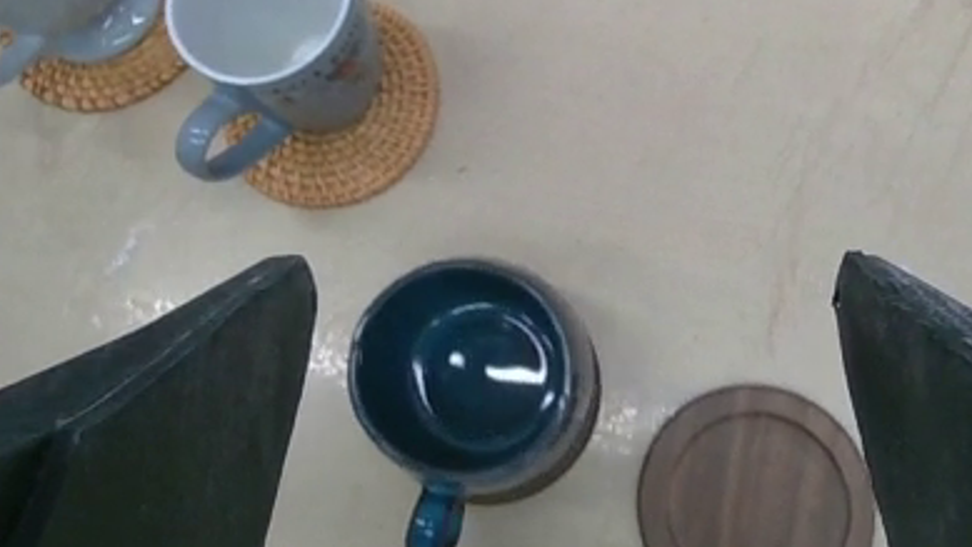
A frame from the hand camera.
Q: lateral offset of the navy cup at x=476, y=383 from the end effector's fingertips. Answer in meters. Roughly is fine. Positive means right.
-0.04
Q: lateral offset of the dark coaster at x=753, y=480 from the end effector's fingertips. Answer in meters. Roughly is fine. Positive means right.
+0.07
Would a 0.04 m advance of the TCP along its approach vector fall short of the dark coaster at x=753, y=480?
yes
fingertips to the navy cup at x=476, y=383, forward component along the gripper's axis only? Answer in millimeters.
99
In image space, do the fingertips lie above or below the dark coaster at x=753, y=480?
above
